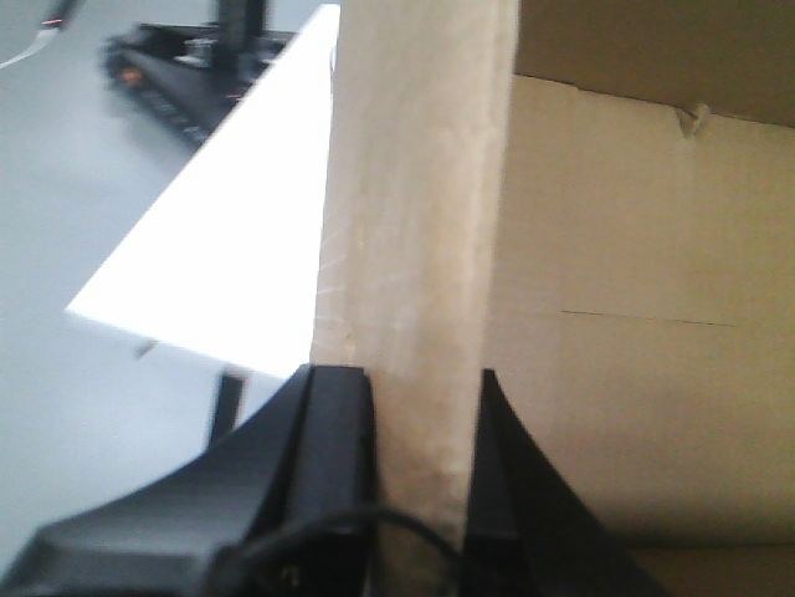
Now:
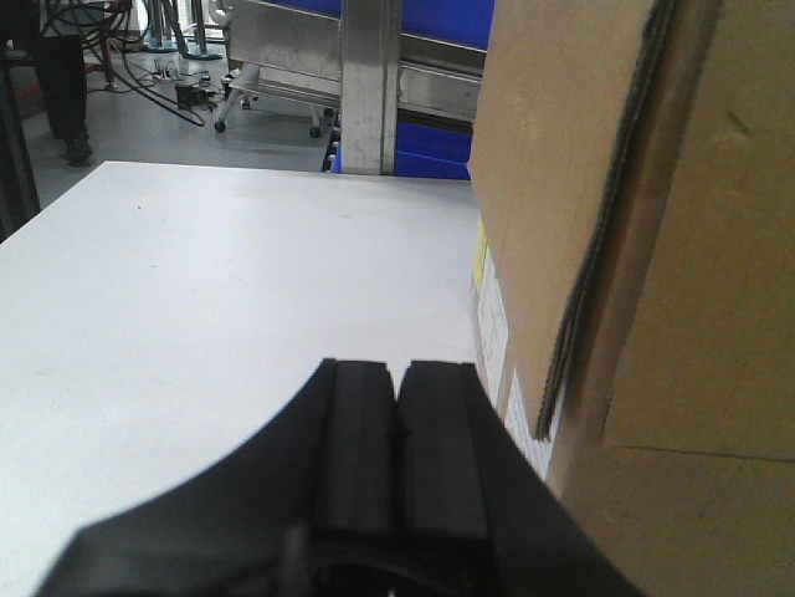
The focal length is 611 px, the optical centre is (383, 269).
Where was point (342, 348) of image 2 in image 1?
[206, 331]
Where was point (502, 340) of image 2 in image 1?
hidden
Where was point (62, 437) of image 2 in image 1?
out of view
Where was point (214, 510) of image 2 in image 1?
on the gripper
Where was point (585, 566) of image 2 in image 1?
on the gripper
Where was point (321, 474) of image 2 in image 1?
on the gripper
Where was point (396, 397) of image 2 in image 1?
on the gripper
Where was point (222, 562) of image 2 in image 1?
on the gripper
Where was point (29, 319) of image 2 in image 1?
out of view
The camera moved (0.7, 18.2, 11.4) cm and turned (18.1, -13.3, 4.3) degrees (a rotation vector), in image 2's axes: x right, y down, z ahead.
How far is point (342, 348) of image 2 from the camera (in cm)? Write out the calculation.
In image 1: (206, 331)
Lens distortion: small
With the camera's turn undone = (206, 331) rotated by (-18.1, 13.3, -4.3) degrees = (358, 542)
Parallax in y = 542 − 348 = 194 px
Pixels from centre = 542 − 269 = 273 px
Depth = (focal length × move down − pixels from centre × move ahead) ÷ parallax = (611 × 18.2 − 273 × 11.4) ÷ 194 = (11120.2 − 3112.2) ÷ 194 = 8008 ÷ 194 = 41.3 cm
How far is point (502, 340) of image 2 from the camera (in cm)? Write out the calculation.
In image 1: hidden, so can't triangulate
Depth by eye ≈ 28.0 cm
